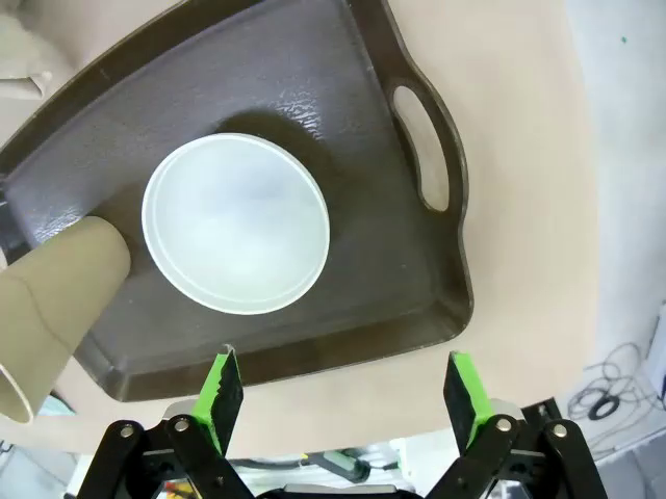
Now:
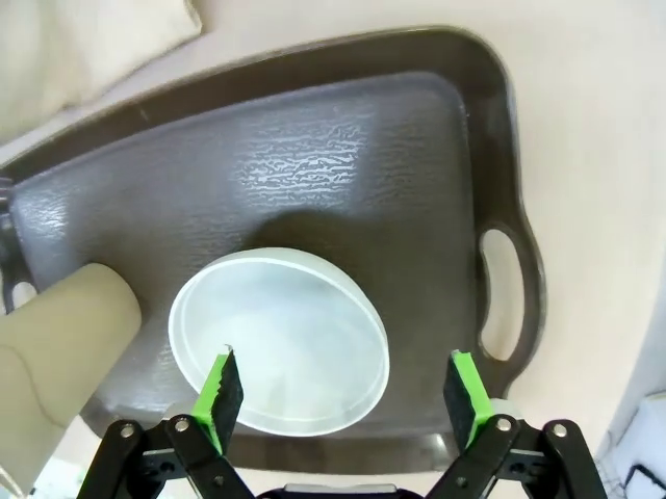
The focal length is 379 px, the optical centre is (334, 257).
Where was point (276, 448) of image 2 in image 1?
[274, 359]
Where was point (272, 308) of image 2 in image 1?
[233, 206]
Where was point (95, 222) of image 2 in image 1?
[80, 181]
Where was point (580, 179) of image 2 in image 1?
[469, 34]
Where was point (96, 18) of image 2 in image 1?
[56, 18]
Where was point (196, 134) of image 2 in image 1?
[148, 80]
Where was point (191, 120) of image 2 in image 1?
[142, 70]
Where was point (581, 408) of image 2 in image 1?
[557, 263]
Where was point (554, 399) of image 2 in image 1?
[524, 255]
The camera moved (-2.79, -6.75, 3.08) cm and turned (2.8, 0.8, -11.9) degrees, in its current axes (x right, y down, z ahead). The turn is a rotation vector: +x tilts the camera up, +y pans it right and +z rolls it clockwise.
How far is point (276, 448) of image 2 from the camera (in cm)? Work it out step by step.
In image 1: (274, 359)
Lens distortion: too large to triangulate
Depth ≈ 28.6 cm
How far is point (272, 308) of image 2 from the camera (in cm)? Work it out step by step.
In image 1: (233, 206)
Lens distortion: small
Without the rotation = (233, 206) rotated by (-2.8, -0.8, 11.9) degrees = (239, 204)
Shift in y = 204 - 308 = -104 px
Pixels from centre = 204 - 257 = -53 px
Depth = (focal length * move down - pixels from centre * move ahead) / shift = (379 * (-6.75) - (-53) * 3.08) / (-104) = (-2558.25 - (-163.24)) / (-104) = -2395.01 / (-104) = 23.0 cm
